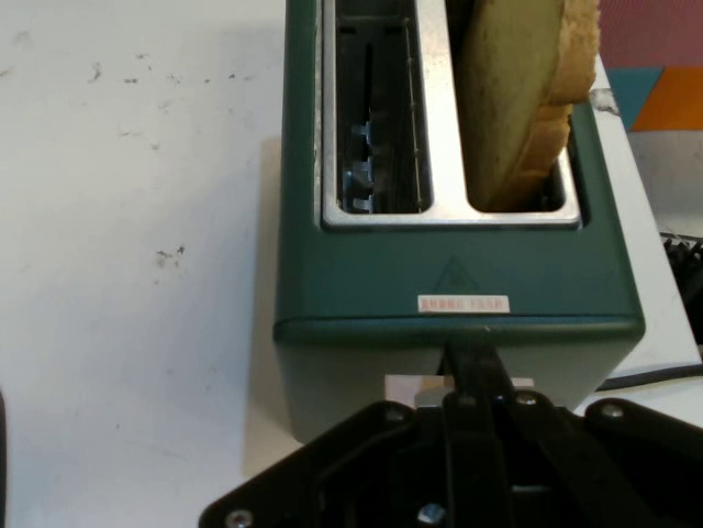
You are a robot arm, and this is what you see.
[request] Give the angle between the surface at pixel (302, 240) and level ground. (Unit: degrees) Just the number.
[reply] 10
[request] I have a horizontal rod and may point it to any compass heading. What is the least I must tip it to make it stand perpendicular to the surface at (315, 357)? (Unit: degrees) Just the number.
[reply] 1
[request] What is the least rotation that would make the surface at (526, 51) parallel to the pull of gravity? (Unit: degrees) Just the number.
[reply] 10
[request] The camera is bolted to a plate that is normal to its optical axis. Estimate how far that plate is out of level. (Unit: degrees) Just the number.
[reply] 28
